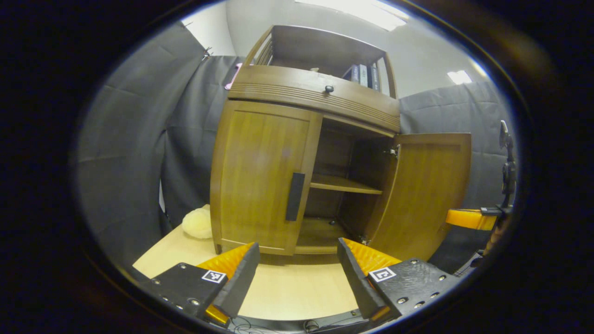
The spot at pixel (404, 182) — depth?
36.0 centimetres
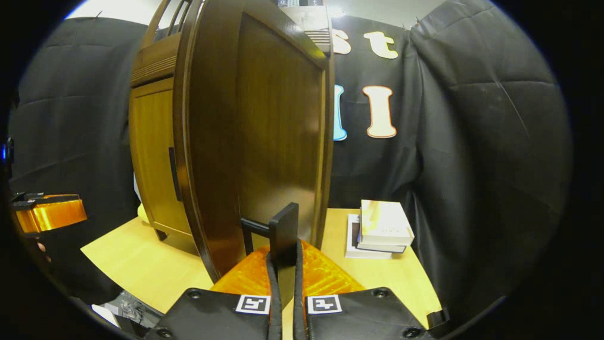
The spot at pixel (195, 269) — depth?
47.2 centimetres
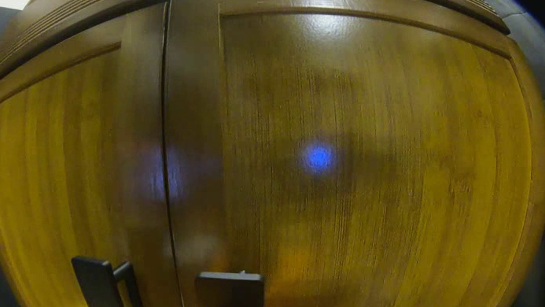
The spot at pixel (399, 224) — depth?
14.6 centimetres
